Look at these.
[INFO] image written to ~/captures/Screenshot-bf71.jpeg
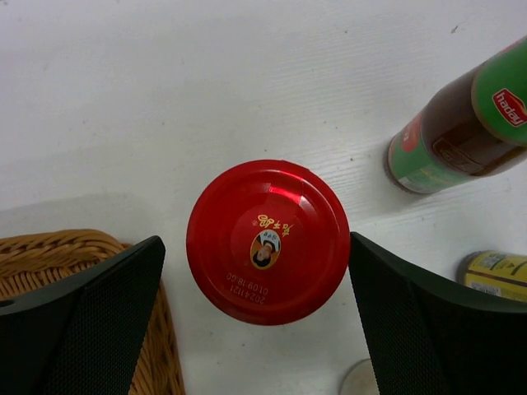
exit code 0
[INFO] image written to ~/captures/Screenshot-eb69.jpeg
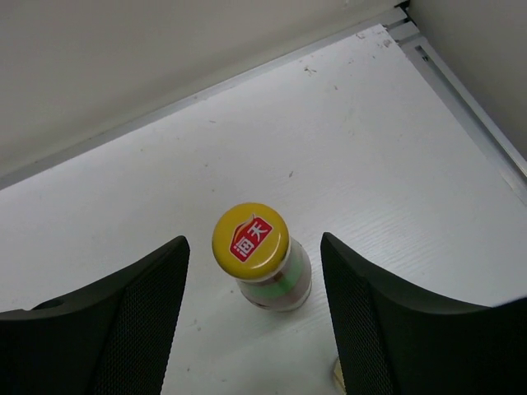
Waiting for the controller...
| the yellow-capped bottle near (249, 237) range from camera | 14 cm |
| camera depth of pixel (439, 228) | 31 cm |
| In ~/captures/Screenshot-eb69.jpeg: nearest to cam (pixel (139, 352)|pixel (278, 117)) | Pixel (139, 352) |
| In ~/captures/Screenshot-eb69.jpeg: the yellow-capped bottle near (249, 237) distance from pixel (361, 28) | 38 cm |
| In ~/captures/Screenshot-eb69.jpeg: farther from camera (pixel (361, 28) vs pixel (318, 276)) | Pixel (361, 28) |
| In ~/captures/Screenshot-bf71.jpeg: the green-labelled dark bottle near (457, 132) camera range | 15 cm |
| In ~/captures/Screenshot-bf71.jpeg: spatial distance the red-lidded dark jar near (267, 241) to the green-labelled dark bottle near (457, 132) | 10 cm |
